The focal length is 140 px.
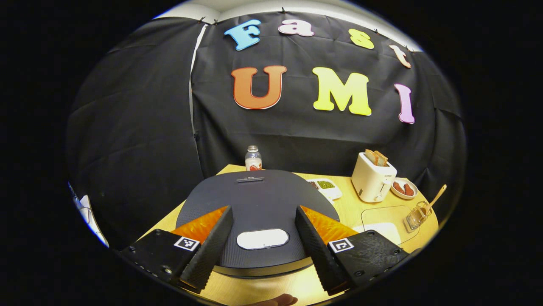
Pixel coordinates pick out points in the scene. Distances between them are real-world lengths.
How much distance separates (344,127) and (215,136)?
70.3cm

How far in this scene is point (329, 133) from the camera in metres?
0.628

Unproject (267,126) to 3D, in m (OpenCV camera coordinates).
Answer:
(-0.014, -0.161, 0.662)

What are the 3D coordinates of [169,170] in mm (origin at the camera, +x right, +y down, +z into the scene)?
(-571, 98, 609)

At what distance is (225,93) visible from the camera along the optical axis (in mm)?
631

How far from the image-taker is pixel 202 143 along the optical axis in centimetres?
75.5

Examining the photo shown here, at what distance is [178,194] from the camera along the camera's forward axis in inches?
26.22

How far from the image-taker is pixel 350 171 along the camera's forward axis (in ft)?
2.183

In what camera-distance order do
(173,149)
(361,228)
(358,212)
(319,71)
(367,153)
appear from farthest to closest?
(173,149) > (319,71) > (367,153) > (358,212) > (361,228)

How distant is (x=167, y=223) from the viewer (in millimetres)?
275

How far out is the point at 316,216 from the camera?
116 mm

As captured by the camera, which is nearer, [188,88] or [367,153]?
[367,153]

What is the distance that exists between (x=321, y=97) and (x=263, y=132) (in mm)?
358

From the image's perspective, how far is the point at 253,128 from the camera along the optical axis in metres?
0.675

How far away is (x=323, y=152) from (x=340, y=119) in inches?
8.46

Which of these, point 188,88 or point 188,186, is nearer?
point 188,88

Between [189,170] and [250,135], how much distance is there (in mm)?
459
